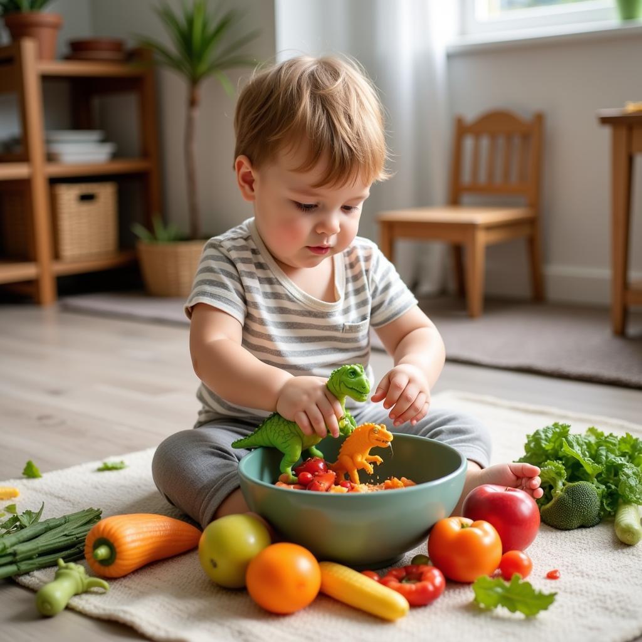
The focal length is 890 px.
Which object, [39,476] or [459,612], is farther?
[39,476]

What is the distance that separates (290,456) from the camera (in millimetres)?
1023

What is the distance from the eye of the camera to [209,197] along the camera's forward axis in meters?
3.45

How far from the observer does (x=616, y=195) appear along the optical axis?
2.31 meters

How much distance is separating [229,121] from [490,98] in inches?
37.7

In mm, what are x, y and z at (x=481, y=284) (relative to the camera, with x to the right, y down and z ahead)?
(500, -114, 2764)

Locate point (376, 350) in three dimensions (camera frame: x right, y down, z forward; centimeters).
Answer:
(14, 7, 225)

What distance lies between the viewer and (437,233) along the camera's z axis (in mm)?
2654

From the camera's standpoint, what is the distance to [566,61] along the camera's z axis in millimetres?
2832

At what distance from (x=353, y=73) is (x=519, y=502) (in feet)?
1.94

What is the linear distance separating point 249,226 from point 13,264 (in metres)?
2.05

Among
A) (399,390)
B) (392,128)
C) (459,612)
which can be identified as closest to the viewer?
(459,612)

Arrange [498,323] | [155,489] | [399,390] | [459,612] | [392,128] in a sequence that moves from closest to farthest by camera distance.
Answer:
1. [459,612]
2. [399,390]
3. [155,489]
4. [498,323]
5. [392,128]

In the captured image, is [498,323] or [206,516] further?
[498,323]

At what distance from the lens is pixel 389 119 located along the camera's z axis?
120 inches

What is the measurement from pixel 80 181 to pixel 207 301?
2.70m

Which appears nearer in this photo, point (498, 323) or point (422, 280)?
point (498, 323)

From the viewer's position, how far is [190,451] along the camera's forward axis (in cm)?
114

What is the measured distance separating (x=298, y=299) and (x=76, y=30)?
2.96 m

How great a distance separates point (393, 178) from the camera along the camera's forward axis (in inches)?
121

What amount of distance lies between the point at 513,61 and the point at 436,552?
2.35 m

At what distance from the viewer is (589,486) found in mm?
1110

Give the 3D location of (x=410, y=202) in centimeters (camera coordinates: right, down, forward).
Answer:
(31, -42, 312)
